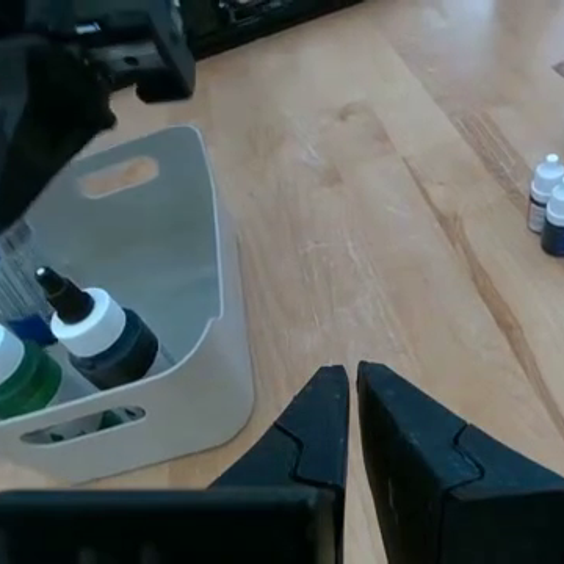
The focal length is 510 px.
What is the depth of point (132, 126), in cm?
55.1
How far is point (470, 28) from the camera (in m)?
0.495
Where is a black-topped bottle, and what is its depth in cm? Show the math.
Pixel: (110, 342)
Edges: (69, 353), (118, 304)
Size in the image = √((118 − 69)² + (353 − 304)²) = 69 px
Physical size ≈ 3.0 cm
Depth = focal length × physical size / size in the image = 510 × 3.0 / 69 = 22.2 cm
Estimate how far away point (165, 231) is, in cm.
38.6
